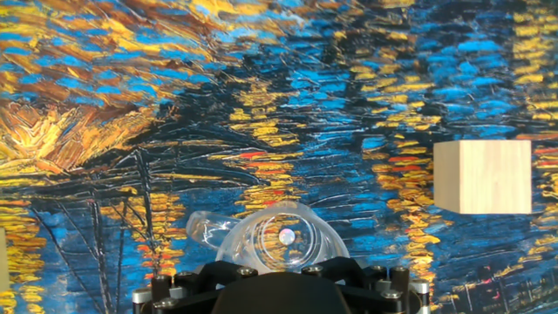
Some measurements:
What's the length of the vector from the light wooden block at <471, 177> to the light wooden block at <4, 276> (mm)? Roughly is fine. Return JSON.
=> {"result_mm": 442}
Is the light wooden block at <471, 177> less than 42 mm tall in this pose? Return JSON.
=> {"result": false}
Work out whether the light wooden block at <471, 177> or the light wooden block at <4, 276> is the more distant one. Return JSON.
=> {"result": "light wooden block at <4, 276>"}
